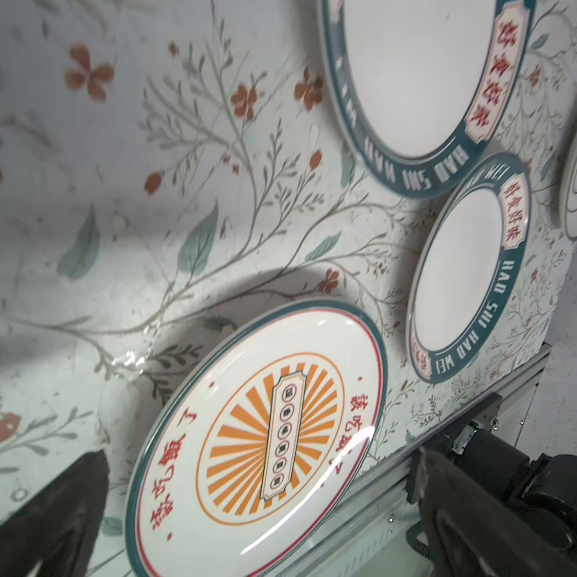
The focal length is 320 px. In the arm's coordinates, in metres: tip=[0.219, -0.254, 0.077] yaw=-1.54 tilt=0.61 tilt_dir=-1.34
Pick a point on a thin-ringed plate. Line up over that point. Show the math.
Thin-ringed plate: at (255, 449)
Going straight down, the gripper lands at: (192, 370)
Gap right in the picture ~ 0.035 m
Gap up in the picture ~ -0.067 m
Picture right, in the arm's axes = (cos(yaw), sin(yaw)) = (cos(-1.54), sin(-1.54)) = (0.031, -1.000)
Picture up, in the arm's axes = (-sin(yaw), cos(yaw)) = (1.000, 0.031)
Move = gap right * picture right + gap up * picture up = 0.035 * (0.031, -1.000) + (-0.067) * (1.000, 0.031) = (-0.066, -0.037) m
New position = tip + move = (0.219, -0.254) + (-0.066, -0.037) = (0.153, -0.291) m
Distance to move = sqrt((-0.066)**2 + (-0.037)**2) = 0.076 m
Already lined up (within 0.02 m)? 0.076 >= 0.02, so no
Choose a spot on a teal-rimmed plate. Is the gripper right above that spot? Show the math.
Teal-rimmed plate: at (469, 265)
Going straight down, the gripper lands at: (192, 370)
Gap right in the picture ~ 0.266 m
Gap up in the picture ~ -0.004 m
Picture right, in the arm's axes = (cos(yaw), sin(yaw)) = (cos(-1.54), sin(-1.54)) = (0.031, -1.000)
Picture up, in the arm's axes = (-sin(yaw), cos(yaw)) = (1.000, 0.031)
Move = gap right * picture right + gap up * picture up = 0.266 * (0.031, -1.000) + (-0.004) * (1.000, 0.031) = (0.004, -0.266) m
New position = tip + move = (0.219, -0.254) + (0.004, -0.266) = (0.223, -0.520) m
Distance to move = sqrt(0.004**2 + (-0.266)**2) = 0.266 m
Lined up (within 0.02 m)? 0.266 >= 0.02, so no
